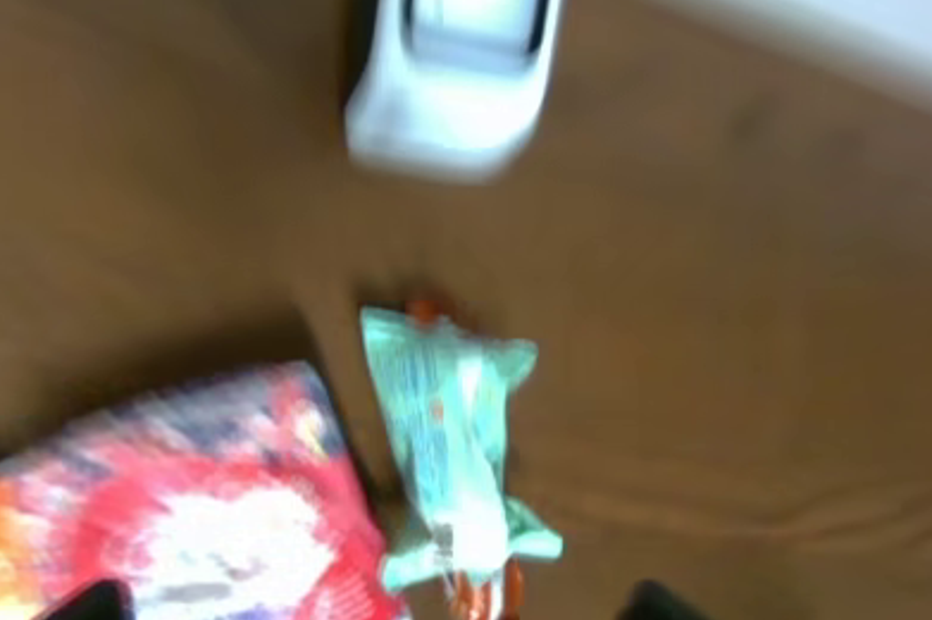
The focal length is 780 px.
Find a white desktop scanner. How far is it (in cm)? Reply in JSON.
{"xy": [449, 94], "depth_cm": 35.4}
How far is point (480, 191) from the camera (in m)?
0.427
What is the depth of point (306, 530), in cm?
30.8
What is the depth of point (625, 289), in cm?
45.3
